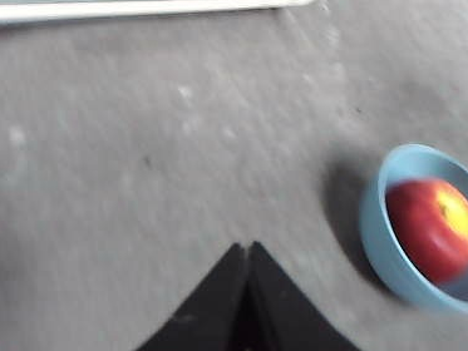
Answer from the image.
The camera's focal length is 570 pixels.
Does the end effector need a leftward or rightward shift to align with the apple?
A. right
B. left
A
